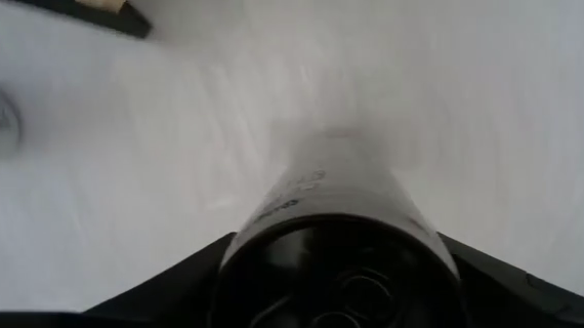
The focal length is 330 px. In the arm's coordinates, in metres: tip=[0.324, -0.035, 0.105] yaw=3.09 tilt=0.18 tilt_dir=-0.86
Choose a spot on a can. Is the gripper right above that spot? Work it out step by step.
Can: at (338, 296)
Going straight down, the gripper lands at: (329, 245)
Gap right in the picture ≈ 0.004 m
Gap up in the picture ≈ 0.003 m
Picture right, in the arm's axes = (cos(yaw), sin(yaw)) = (cos(3.09), sin(3.09)) = (-0.999, 0.052)
Picture up, in the arm's axes = (-sin(yaw), cos(yaw)) = (-0.052, -0.999)
Move = gap right · picture right + gap up · picture up = 0.004 · (-0.999, 0.052) + 0.003 · (-0.052, -0.999) = (-0.004, -0.003) m
Goal = tip + move = (0.324, -0.035) + (-0.004, -0.003) = (0.320, -0.038) m
Length of the move = √((-0.004)² + (-0.003)²) = 0.005 m
Lined up (within 0.02 m)? 0.005 < 0.02, so yes
